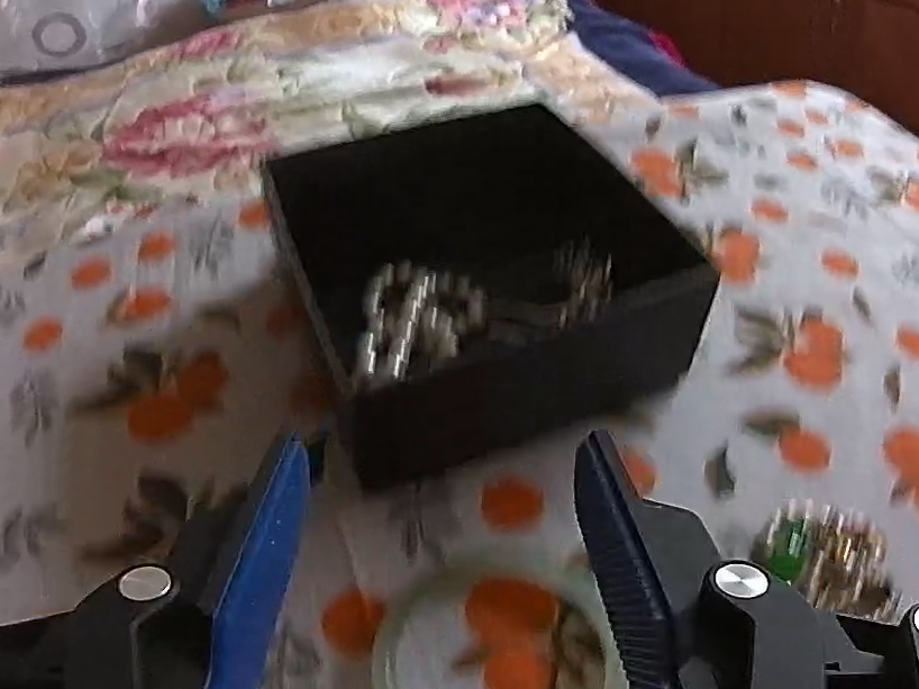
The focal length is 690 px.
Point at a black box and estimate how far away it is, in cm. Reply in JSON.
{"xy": [485, 195], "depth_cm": 30.5}
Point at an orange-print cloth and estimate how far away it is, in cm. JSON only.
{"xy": [17, 433], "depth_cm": 22.9}
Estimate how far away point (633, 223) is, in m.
0.249
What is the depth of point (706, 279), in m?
0.209
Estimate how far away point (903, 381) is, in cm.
24.1
